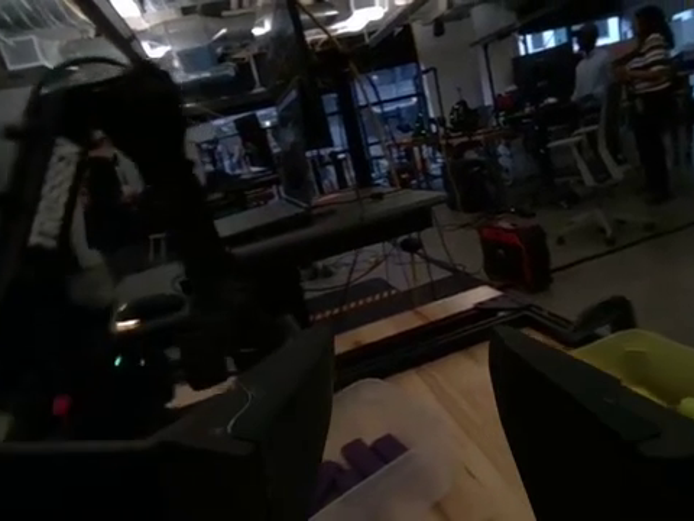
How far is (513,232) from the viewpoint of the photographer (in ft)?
9.040

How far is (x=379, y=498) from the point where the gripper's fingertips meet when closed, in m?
0.320

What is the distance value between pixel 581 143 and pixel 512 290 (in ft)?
4.236

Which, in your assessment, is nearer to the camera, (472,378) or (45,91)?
(45,91)

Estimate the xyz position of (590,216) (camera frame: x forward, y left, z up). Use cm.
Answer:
(346.4, -185.1, 33.4)

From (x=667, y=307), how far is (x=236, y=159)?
314.8 centimetres

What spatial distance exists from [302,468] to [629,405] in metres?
0.052

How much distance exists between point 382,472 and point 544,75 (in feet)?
13.390

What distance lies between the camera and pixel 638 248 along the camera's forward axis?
299.4 cm

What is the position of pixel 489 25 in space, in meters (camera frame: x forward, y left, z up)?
(4.646, -1.439, 2.367)

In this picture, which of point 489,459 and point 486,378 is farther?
point 486,378

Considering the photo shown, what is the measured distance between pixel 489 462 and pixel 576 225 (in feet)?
11.474

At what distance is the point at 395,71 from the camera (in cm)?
492.8

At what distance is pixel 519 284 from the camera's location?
9.104 ft

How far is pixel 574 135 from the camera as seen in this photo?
3.285 m

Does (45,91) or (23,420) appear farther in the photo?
(45,91)

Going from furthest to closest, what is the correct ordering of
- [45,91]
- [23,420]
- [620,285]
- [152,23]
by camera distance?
[152,23] > [620,285] > [45,91] > [23,420]

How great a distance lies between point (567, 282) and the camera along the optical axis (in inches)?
107.77

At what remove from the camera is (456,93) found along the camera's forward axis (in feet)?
15.730

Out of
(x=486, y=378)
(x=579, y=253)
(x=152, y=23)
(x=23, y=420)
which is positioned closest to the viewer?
(x=23, y=420)

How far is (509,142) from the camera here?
4.387 metres

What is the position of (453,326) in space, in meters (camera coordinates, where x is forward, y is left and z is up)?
(0.668, -0.153, -0.095)

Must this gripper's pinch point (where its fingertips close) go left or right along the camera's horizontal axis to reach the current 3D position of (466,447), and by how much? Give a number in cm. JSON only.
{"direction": "right", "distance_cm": 9.9}

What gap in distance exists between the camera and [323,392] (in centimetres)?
9.0

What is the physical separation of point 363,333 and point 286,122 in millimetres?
550

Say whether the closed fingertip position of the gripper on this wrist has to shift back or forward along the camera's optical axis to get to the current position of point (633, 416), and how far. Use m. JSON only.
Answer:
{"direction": "back", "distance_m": 0.046}

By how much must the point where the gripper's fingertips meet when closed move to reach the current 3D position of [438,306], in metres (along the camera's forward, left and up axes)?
(0.652, -0.135, -0.056)
